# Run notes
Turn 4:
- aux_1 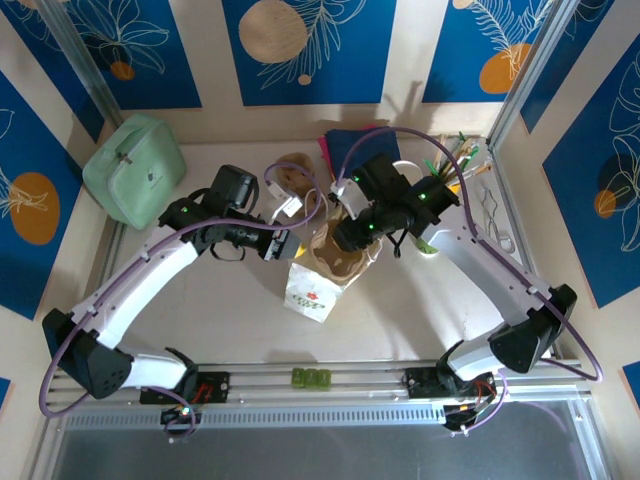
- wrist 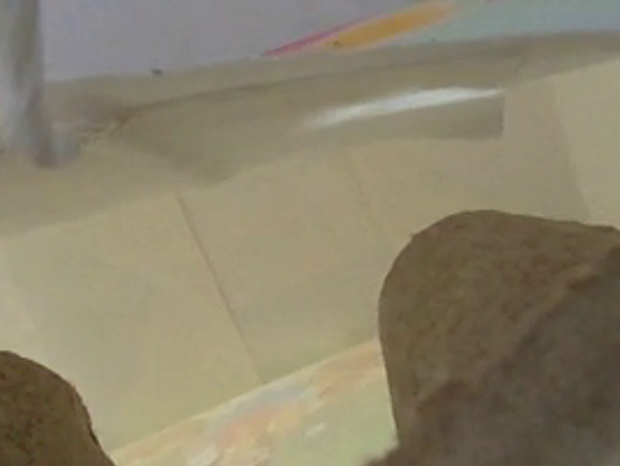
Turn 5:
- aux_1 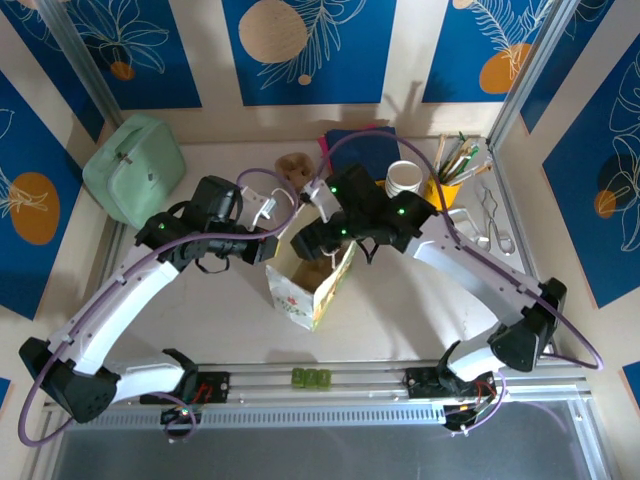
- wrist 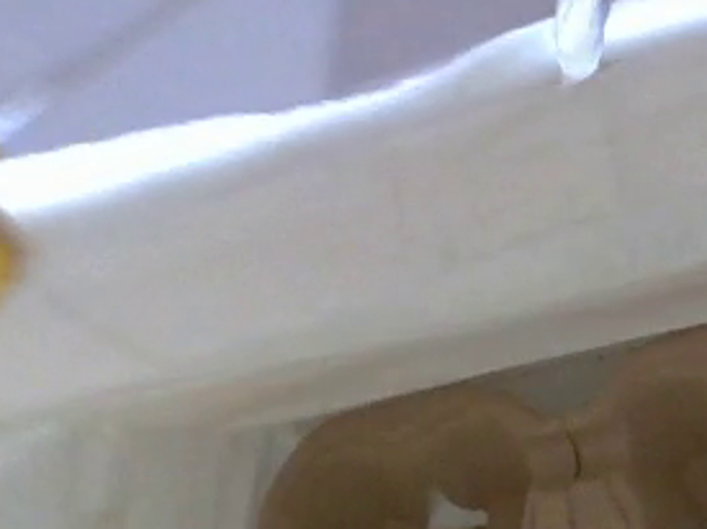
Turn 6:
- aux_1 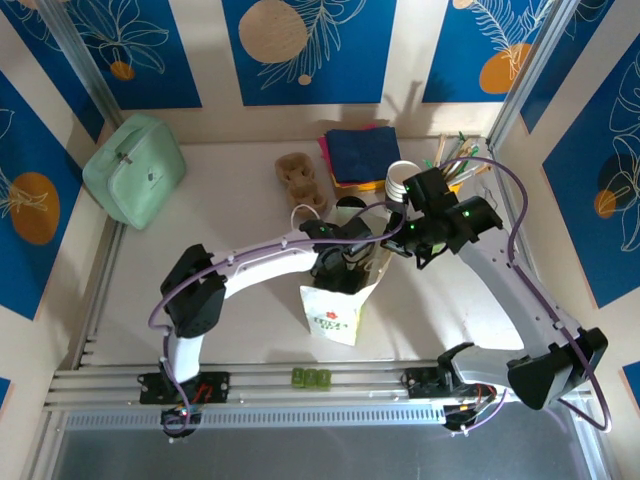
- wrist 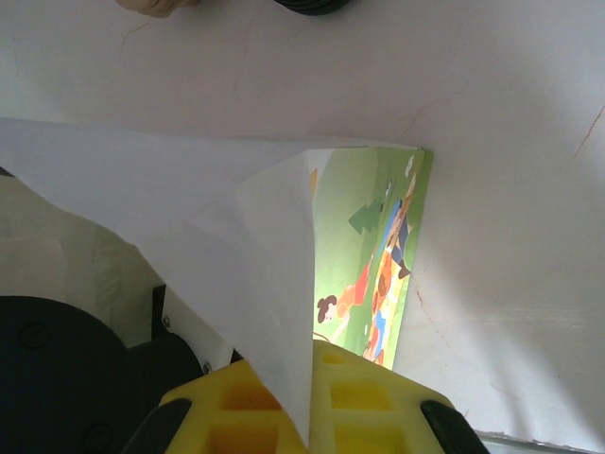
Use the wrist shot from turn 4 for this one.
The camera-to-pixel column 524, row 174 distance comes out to 32.9 cm.
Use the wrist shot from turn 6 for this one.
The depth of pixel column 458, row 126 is 26.1 cm.
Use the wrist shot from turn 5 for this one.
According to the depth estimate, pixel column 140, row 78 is 42.4 cm from the camera.
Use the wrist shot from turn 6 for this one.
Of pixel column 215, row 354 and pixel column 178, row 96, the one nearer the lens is pixel column 215, row 354.
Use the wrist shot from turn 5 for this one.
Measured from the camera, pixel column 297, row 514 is 28.9 cm away.
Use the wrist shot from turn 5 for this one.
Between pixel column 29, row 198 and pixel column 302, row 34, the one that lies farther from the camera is pixel column 302, row 34.
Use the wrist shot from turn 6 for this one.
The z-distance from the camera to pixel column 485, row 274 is 27.4 cm.
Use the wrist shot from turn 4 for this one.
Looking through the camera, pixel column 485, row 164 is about 32.8 cm away.
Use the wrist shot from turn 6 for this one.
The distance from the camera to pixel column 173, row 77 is 37.1 cm.
